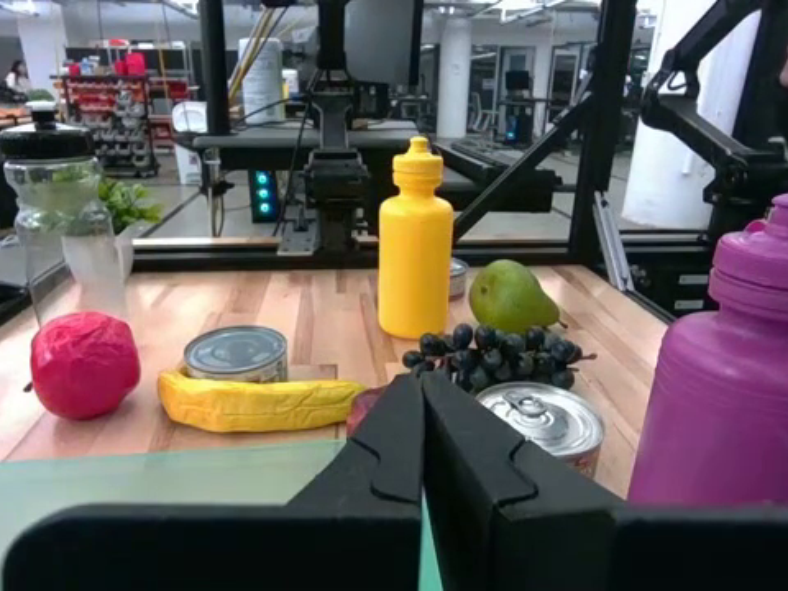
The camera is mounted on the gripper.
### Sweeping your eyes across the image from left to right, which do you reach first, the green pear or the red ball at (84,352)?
the red ball

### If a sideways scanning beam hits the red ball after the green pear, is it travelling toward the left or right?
left

